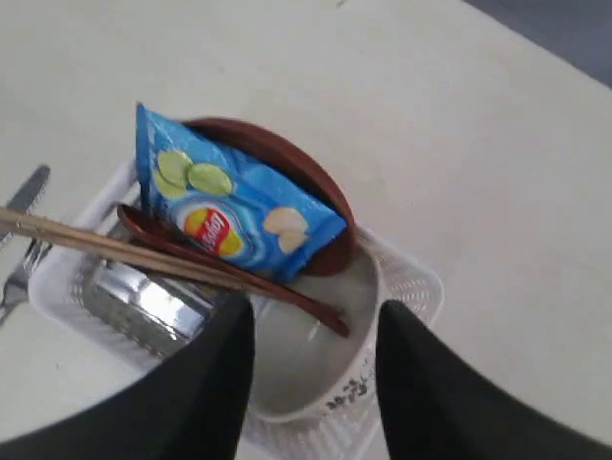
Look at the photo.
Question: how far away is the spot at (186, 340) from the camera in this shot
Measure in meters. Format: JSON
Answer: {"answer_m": 0.319}

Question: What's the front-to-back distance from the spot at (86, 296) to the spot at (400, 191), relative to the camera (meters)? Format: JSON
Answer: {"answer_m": 0.100}

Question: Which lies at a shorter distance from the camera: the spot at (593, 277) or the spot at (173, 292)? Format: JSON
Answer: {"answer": "spot at (173, 292)"}

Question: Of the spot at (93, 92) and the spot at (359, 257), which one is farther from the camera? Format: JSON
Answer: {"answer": "spot at (93, 92)"}

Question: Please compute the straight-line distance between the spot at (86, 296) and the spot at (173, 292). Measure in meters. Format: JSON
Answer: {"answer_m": 0.056}

